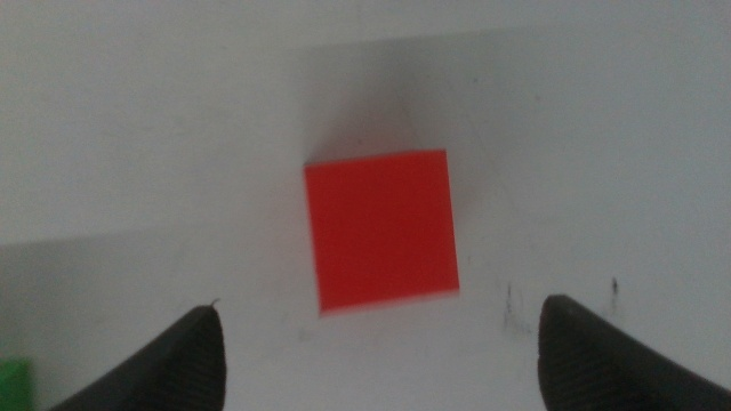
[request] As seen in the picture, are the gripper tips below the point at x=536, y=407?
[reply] No.
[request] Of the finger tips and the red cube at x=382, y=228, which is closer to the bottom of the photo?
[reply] The finger tips.
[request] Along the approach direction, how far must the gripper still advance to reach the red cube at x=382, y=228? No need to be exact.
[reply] About 0.06 m.
